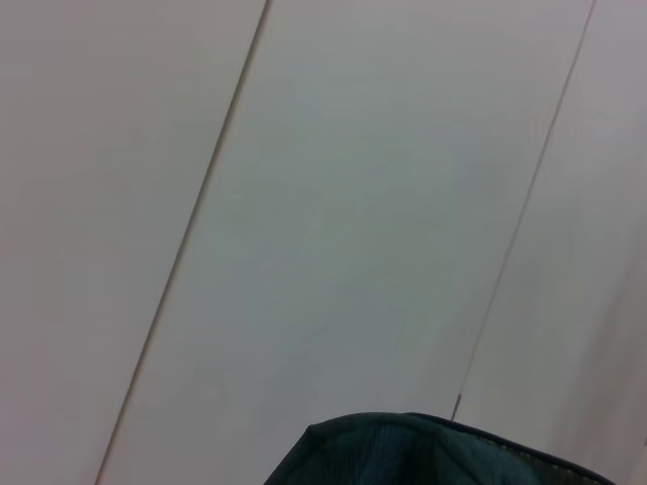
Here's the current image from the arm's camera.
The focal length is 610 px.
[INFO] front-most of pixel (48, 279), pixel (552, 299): pixel (48, 279)
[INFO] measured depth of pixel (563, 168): 66.9 cm
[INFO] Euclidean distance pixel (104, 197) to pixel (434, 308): 33.1 cm
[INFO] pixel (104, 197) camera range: 32.1 cm
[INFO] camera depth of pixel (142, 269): 34.4 cm
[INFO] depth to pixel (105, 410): 35.0 cm
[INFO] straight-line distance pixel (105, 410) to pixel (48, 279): 8.7 cm
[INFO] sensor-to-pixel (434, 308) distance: 55.8 cm
